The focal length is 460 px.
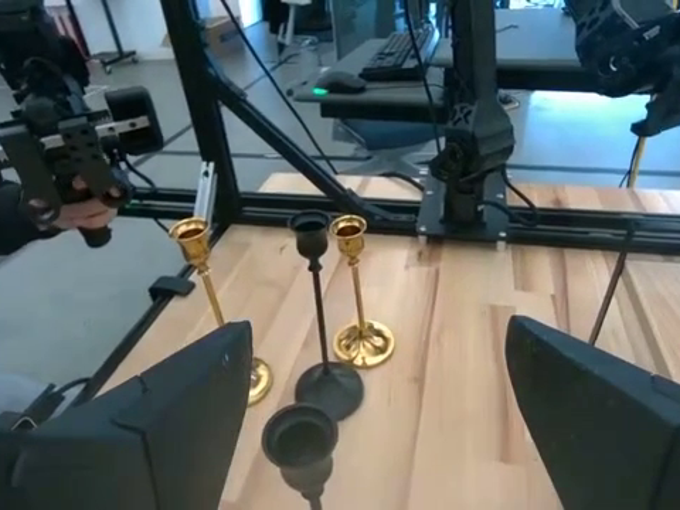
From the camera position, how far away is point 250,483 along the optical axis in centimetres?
39.1

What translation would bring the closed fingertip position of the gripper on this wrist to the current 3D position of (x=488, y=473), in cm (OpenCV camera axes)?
(11.4, 16.5, 27.2)

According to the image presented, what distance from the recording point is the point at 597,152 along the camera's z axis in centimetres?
279.4

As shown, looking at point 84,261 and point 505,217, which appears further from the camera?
point 84,261

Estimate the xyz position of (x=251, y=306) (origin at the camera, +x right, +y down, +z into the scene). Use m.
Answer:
(-0.111, 0.065, 0.576)

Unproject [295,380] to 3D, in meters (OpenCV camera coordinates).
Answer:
(-0.046, 0.130, 0.477)

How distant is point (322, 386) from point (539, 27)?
40.04 inches

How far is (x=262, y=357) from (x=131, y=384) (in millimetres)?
450

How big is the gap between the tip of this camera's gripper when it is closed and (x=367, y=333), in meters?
0.40

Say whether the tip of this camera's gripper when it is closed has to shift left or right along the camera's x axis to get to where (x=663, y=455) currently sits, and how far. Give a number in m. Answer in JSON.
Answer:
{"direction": "right", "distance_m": 0.034}

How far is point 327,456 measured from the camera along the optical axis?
0.640ft

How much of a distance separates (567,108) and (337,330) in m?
3.54

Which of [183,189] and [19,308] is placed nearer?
[183,189]

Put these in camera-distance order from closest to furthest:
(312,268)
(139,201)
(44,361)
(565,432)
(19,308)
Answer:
(565,432) → (312,268) → (139,201) → (44,361) → (19,308)

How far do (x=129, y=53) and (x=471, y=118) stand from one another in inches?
228.47

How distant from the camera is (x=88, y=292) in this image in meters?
2.02

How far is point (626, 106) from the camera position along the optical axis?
3377 millimetres

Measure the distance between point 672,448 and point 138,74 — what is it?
5652mm

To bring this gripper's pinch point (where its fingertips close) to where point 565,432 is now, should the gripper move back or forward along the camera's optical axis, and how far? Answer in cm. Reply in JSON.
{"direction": "back", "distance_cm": 2.6}

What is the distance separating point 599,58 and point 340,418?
389 millimetres

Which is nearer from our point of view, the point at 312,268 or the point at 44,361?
the point at 312,268

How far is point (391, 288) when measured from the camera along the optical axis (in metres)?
0.58

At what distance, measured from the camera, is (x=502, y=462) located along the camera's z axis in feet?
1.27

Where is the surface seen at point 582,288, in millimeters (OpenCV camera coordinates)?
(295, 40, 554)

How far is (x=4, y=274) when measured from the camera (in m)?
2.20

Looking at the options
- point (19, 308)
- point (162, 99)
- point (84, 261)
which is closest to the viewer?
point (19, 308)

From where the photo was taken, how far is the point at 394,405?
44.2cm
